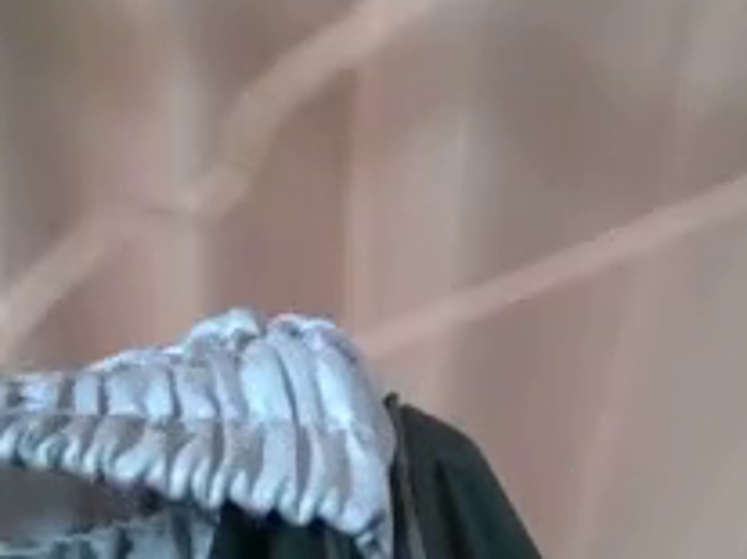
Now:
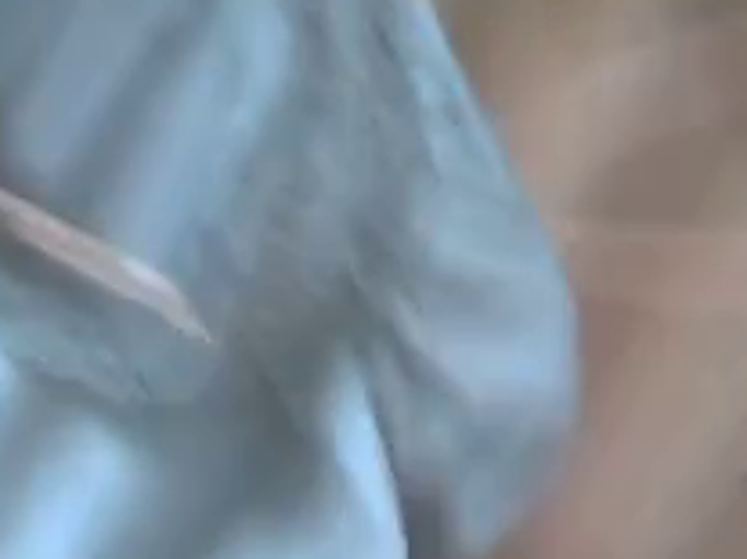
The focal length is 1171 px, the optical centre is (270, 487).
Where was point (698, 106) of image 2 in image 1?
[239, 160]
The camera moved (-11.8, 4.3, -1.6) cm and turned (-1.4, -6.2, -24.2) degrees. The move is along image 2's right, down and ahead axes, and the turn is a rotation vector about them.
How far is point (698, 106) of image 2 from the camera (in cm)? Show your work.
Match in image 1: (239, 160)
Lens distortion: small
Without the rotation = (239, 160) rotated by (1.4, 6.2, 24.2) degrees = (508, 170)
Parallax in x = 508 - 698 = -190 px
Pixels from centre = 508 - 270 = 238 px
Depth = (focal length × move right - pixels from centre × move ahead) / parallax = (1171 × (-11.8) - 238 × (-1.6)) / (-190) = (-13817.8 - (-380.8)) / (-190) = -13437 / (-190) = 70.7 cm
